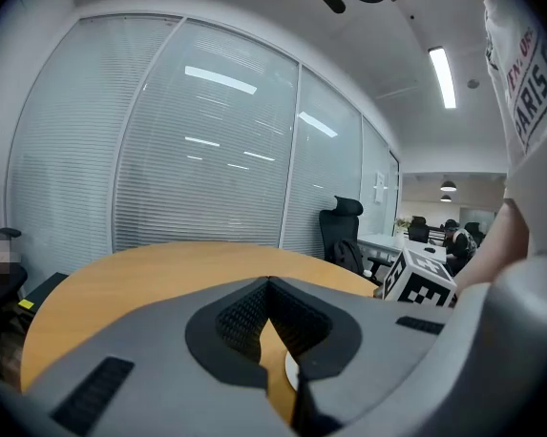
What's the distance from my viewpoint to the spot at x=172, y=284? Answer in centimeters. 35.2 centimeters
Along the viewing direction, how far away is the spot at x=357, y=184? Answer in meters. 1.527 meters
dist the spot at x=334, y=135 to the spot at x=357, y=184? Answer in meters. 0.637 meters
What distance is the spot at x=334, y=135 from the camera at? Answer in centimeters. 122.9 centimeters
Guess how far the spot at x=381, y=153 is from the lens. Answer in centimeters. 189.8 centimeters
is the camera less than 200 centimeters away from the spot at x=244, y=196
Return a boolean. true
